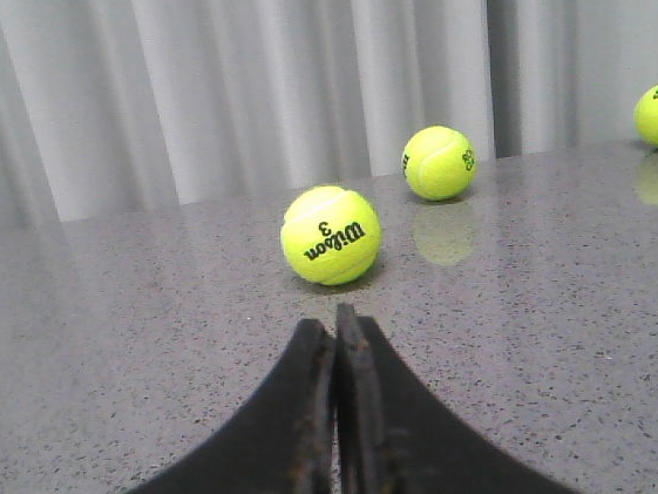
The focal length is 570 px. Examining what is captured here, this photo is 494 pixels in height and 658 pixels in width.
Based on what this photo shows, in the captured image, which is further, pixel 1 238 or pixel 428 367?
pixel 1 238

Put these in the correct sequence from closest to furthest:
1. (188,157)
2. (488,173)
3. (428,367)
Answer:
(428,367), (488,173), (188,157)

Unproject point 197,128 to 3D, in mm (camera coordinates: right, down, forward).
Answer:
(-149, -135, 651)

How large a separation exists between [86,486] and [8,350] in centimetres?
17.7

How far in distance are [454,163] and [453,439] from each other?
454mm

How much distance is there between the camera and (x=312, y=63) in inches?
25.00

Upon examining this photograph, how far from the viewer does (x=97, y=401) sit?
12.30 inches

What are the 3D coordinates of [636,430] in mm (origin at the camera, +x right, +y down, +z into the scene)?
(121, 72, 231)

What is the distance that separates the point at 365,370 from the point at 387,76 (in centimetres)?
57.9

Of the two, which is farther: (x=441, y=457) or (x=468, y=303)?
(x=468, y=303)

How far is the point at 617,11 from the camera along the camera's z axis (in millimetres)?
628

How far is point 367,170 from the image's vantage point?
2.232 feet

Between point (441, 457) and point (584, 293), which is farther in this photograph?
point (584, 293)

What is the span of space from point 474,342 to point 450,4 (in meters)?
0.442

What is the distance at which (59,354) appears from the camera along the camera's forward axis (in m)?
0.370

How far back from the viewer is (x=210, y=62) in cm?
63.6

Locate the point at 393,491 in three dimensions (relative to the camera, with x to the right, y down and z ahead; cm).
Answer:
(0.7, 2.8, 6.7)

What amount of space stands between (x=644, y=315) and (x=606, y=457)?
0.371 ft

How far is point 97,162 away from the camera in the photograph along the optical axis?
664 millimetres

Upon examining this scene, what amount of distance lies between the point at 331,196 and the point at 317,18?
0.330m

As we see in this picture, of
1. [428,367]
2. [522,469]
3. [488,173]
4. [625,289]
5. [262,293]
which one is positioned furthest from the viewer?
[488,173]

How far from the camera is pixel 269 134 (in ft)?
2.158

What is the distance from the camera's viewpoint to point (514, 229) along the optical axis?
1.461 ft
